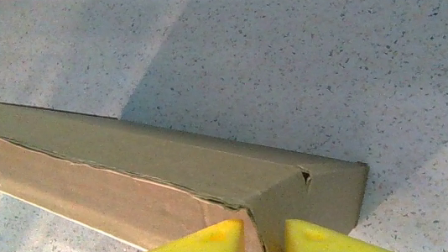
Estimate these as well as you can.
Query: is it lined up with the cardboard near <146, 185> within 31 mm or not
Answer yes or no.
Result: no
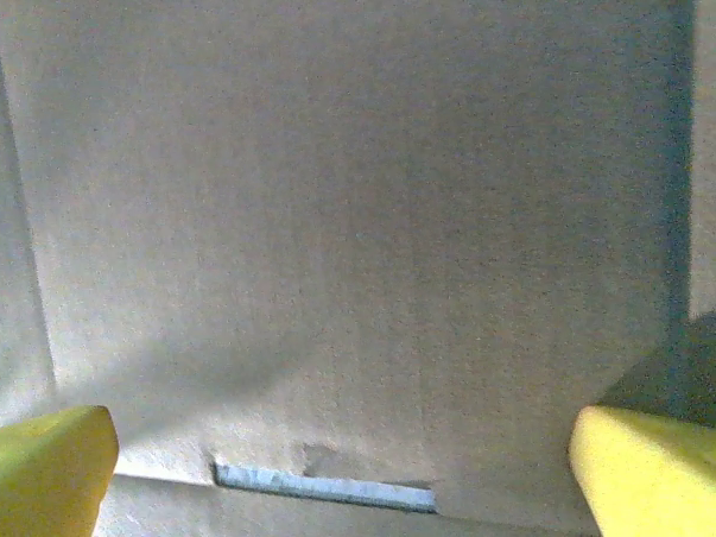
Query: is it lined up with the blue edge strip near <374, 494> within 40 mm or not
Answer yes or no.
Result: yes
